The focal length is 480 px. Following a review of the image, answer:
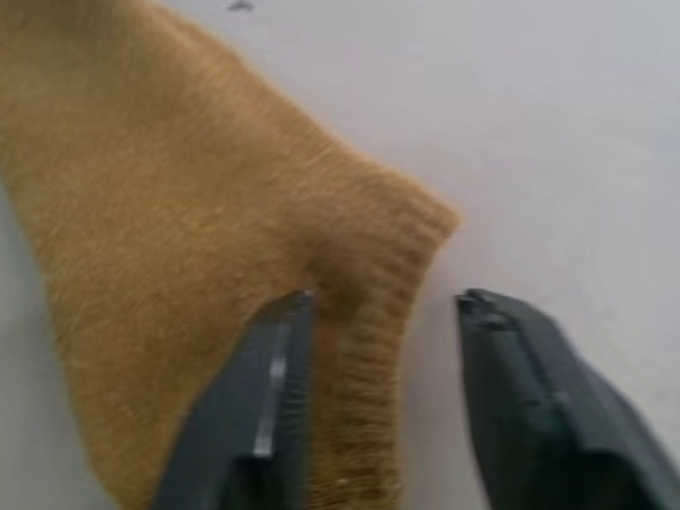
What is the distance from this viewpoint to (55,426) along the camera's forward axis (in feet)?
0.322

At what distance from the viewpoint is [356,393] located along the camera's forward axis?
94mm

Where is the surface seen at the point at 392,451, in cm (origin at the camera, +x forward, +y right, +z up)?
(9.0, 1.0, -3.8)

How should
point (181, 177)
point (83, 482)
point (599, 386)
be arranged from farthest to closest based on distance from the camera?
1. point (181, 177)
2. point (83, 482)
3. point (599, 386)

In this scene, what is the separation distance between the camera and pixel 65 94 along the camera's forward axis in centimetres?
13.1

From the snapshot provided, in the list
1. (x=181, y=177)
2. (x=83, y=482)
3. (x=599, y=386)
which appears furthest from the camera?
(x=181, y=177)

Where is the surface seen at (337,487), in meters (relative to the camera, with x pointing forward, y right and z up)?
(0.086, 0.000, -0.042)

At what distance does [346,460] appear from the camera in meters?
0.088

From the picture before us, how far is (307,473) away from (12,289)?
0.290 feet

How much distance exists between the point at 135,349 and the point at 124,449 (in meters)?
0.019

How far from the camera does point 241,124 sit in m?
0.124

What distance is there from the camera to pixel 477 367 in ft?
0.267

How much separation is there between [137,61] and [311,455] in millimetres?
116

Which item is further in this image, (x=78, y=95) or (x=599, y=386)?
(x=78, y=95)

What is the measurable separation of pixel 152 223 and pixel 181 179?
0.014 m

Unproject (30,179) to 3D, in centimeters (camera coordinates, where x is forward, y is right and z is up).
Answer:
(11.8, -7.8, 1.9)

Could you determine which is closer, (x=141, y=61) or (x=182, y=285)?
(x=182, y=285)

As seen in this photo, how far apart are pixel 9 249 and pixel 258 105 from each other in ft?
0.244

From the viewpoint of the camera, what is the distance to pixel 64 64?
0.444ft

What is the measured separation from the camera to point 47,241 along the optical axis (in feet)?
0.359

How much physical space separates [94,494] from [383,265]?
0.242ft

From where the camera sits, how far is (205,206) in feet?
0.371
